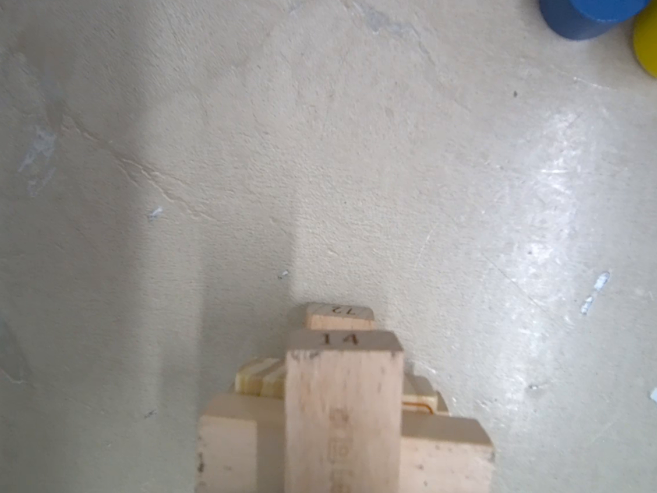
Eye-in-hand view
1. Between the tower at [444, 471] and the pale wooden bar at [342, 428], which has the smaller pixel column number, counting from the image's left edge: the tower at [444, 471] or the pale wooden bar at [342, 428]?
the pale wooden bar
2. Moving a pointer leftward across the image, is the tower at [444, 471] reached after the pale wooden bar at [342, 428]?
no
